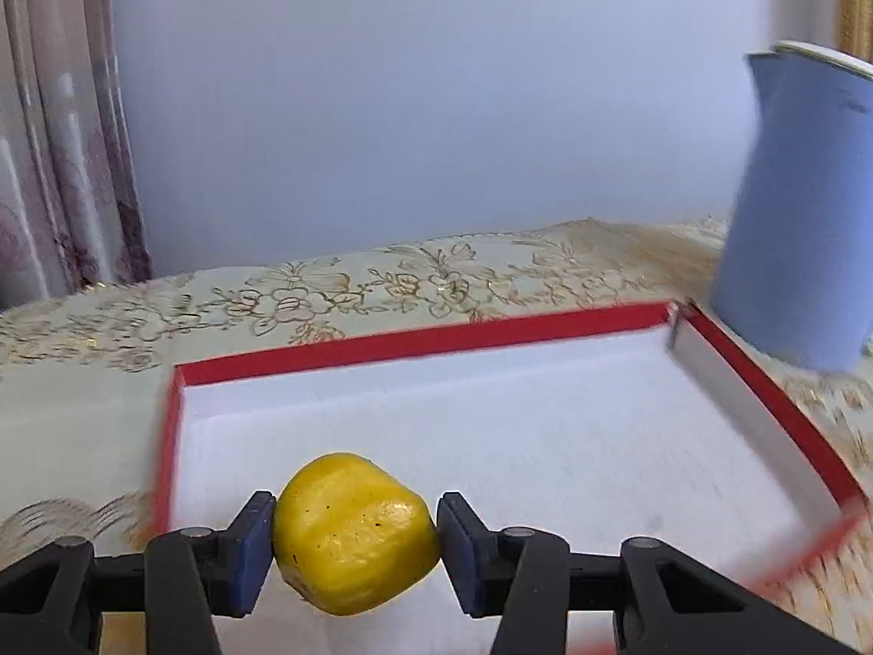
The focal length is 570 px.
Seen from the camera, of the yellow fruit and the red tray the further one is the red tray.
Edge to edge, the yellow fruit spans 4.0 centimetres.
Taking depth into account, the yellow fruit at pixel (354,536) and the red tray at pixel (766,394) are 26.7 centimetres apart.
